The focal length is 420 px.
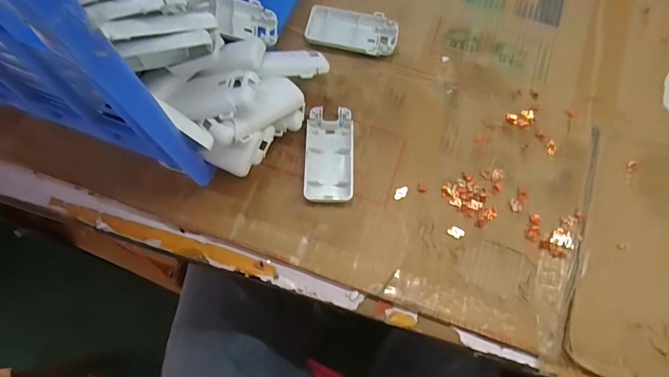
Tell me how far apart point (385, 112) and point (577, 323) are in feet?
0.856

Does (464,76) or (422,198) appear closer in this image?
(422,198)

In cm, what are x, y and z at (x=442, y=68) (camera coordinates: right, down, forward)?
(11.4, -12.7, 44.6)

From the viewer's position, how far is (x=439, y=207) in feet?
1.312

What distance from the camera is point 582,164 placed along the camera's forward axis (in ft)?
1.360

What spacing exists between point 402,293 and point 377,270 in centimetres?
3.0

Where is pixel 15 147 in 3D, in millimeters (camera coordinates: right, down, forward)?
(-303, -39, 400)

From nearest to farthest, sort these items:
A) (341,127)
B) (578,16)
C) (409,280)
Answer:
(409,280), (341,127), (578,16)

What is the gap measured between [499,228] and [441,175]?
2.86 inches

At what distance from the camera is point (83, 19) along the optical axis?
19.0 cm

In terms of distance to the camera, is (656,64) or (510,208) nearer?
(510,208)

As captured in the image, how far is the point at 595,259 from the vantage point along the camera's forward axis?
38.4 cm

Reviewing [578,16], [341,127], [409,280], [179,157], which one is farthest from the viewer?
[578,16]

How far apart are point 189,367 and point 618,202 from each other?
48.8 cm

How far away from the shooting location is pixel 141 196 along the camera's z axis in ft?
1.313

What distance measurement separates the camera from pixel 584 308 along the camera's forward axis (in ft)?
1.214

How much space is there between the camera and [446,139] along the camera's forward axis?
1.383ft

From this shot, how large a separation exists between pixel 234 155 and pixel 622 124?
38.6cm

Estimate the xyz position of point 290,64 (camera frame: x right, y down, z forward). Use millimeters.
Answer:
(-41, -114, 386)

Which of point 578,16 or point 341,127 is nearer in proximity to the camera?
point 341,127

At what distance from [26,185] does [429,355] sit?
1.544 feet

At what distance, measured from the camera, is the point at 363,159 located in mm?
412

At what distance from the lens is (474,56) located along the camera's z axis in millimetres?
450
